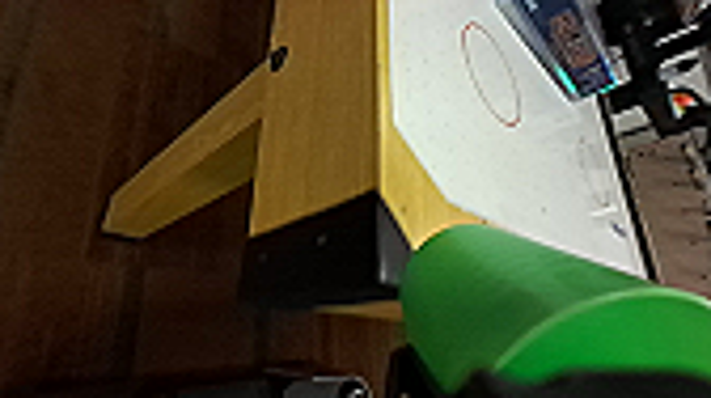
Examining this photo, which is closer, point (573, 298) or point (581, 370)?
point (573, 298)

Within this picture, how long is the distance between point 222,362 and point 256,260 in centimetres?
74.7

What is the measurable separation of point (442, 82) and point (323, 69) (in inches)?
4.25

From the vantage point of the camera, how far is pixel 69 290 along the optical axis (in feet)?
2.48

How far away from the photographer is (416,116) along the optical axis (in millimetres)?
292

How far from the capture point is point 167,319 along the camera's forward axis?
33.54 inches

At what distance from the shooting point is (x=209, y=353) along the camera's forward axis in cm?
89.0

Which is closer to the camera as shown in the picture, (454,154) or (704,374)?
(704,374)

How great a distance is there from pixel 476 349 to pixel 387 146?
0.552ft

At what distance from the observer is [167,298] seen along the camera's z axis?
864 mm

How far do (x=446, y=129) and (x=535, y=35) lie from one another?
0.33m

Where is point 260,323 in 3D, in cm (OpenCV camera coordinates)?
(-24.5, 32.2, 99.0)

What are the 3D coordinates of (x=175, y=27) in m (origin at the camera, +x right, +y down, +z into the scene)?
(-0.506, -0.484, 1.080)

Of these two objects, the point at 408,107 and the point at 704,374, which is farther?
the point at 408,107

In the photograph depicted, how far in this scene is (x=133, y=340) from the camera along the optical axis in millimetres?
800

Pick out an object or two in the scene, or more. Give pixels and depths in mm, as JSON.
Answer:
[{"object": "lime green bowl", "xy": [531, 311], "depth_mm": 92}]

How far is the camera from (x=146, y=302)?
83.3 centimetres

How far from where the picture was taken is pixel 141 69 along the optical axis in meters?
0.98
